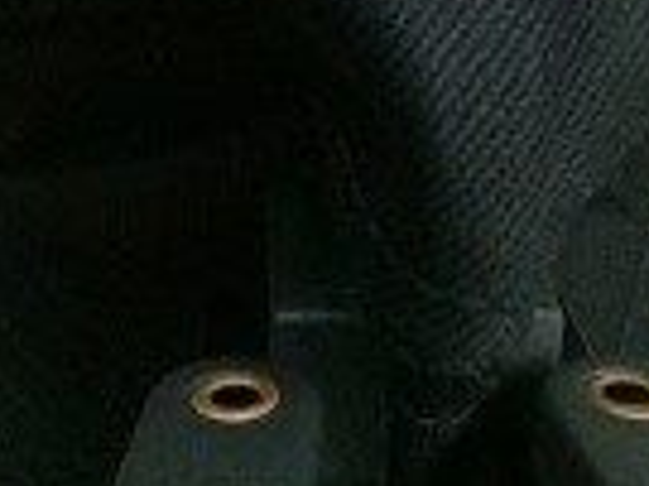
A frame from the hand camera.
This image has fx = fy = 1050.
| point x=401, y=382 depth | 3 inches |
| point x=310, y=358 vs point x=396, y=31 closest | Point x=396, y=31 |
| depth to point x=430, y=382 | 3 inches |
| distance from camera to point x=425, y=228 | 3 inches |
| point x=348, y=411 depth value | 3 inches |
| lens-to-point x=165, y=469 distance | 3 inches |
